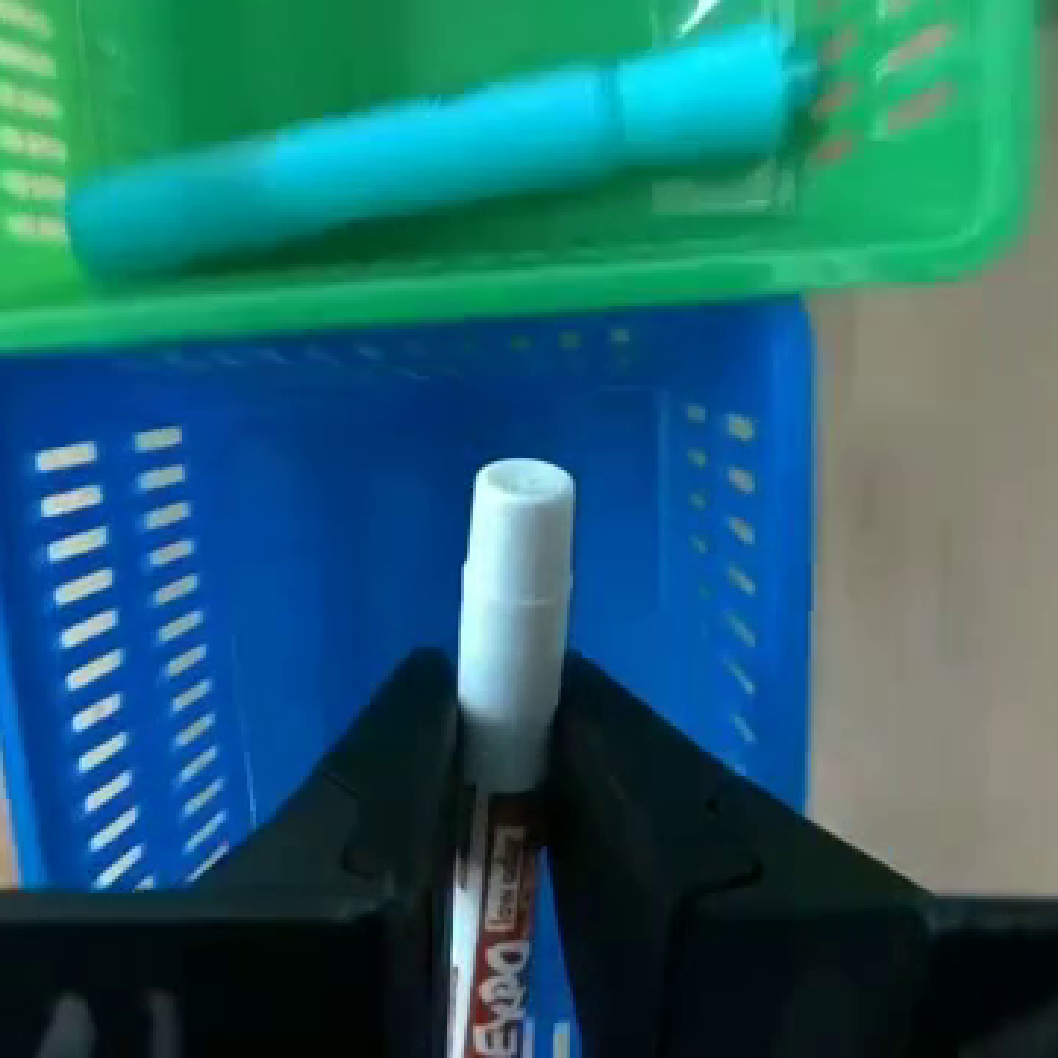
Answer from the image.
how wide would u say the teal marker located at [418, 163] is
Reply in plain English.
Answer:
The width of the teal marker located at [418, 163] is 16 mm.
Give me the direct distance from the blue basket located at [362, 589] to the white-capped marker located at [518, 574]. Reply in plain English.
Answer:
The distance from the blue basket to the white-capped marker located at [518, 574] is 104 mm.
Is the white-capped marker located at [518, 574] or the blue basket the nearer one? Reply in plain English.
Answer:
Comparing the white-capped marker located at [518, 574] and the blue basket, the smaller distance from the camera belongs to the white-capped marker.
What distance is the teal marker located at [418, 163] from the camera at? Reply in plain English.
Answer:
The teal marker located at [418, 163] lies at roughly 148 mm from the camera.
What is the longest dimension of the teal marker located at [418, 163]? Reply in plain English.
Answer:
In real life, the teal marker located at [418, 163] is about 120 mm long.
